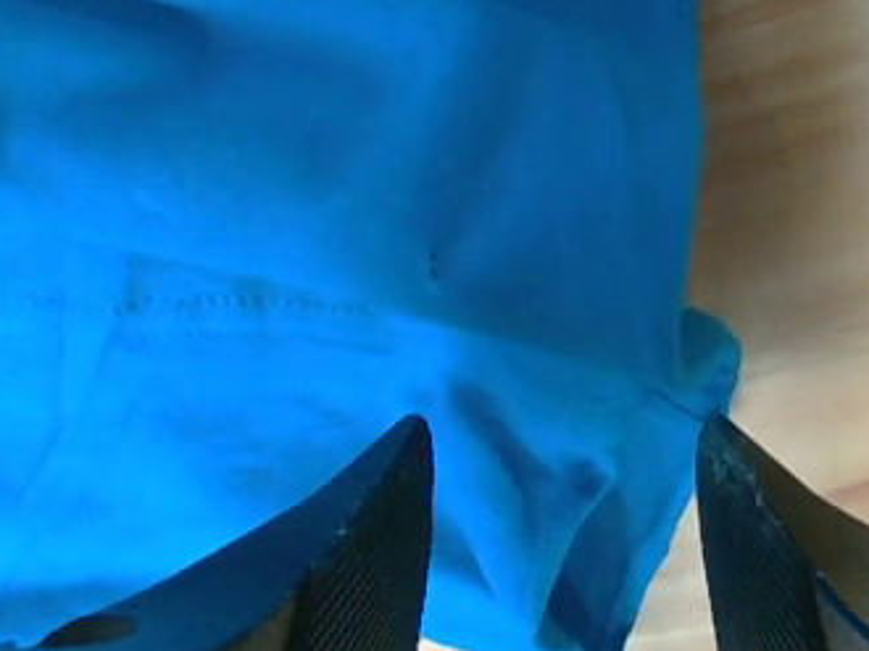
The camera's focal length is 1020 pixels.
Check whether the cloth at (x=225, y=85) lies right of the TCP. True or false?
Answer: False
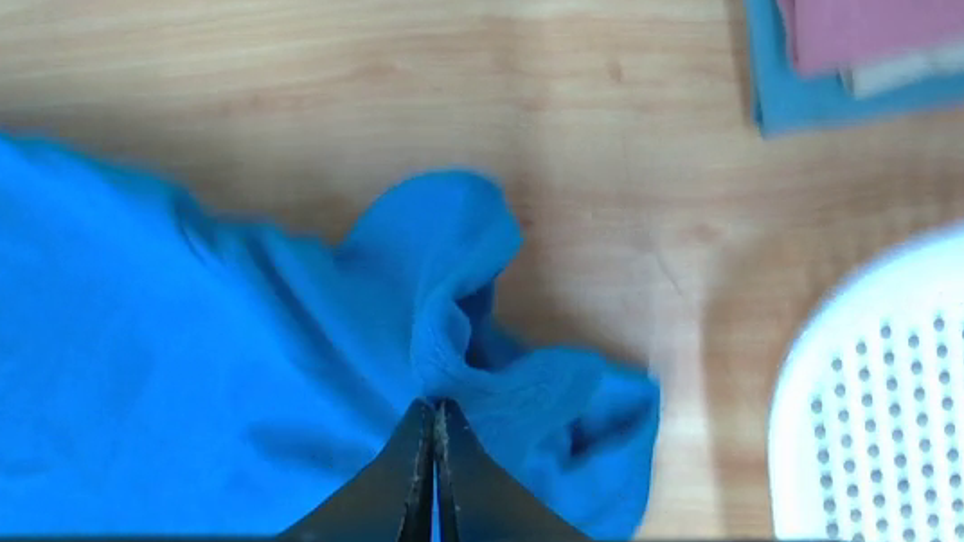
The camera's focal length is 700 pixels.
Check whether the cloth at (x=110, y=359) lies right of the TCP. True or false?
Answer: False
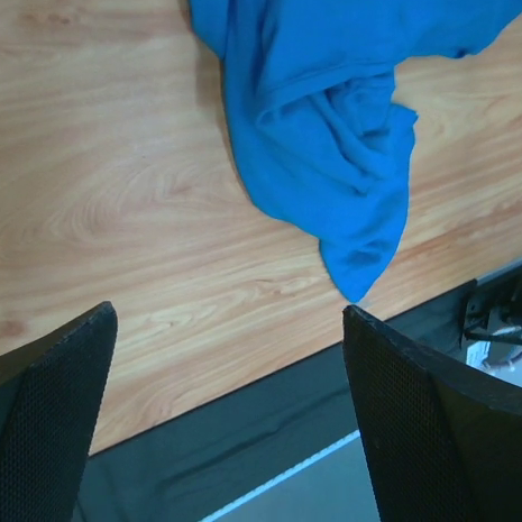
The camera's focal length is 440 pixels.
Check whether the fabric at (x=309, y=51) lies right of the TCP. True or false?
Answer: True
